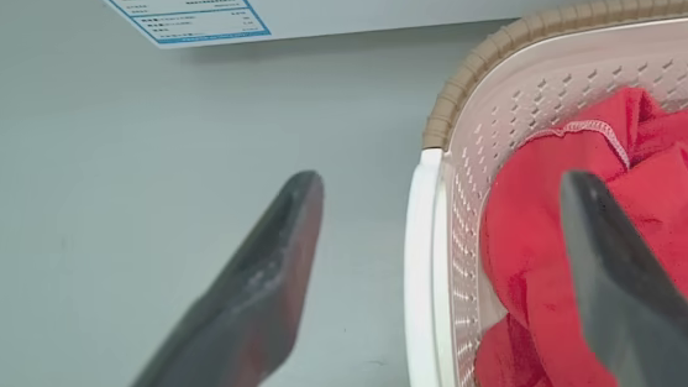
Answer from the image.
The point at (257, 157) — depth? ~35.4 cm
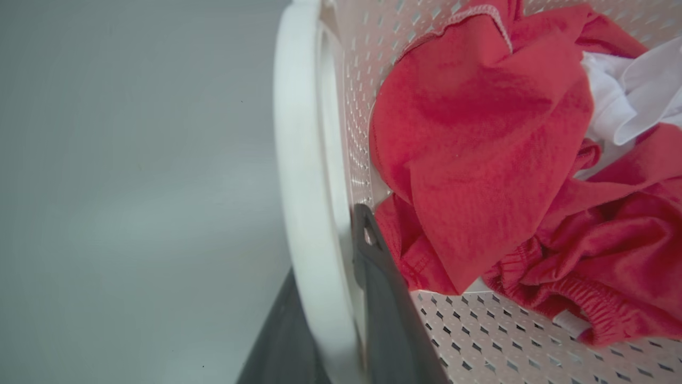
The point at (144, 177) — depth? ~18.7 cm
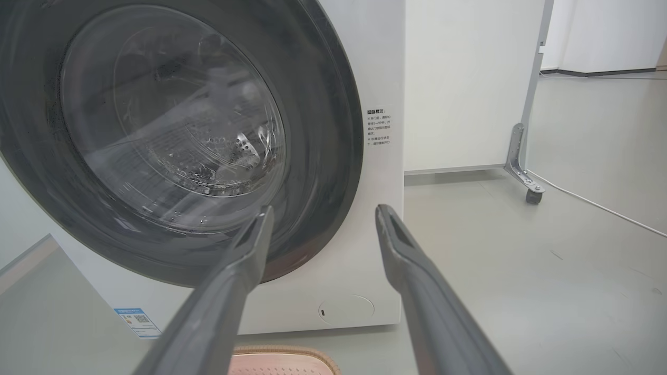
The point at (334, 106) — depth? ~29.3 cm
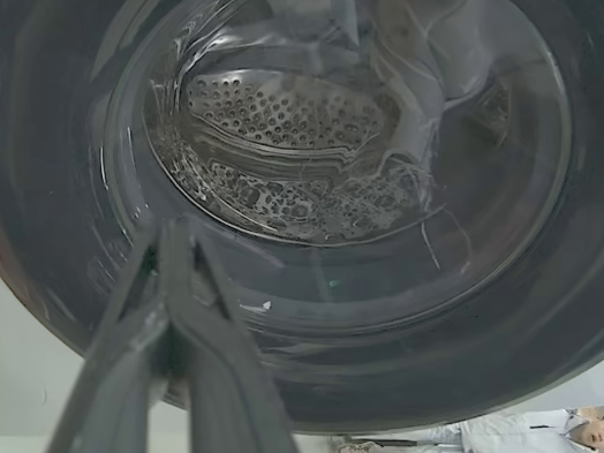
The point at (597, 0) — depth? ~29.7 cm
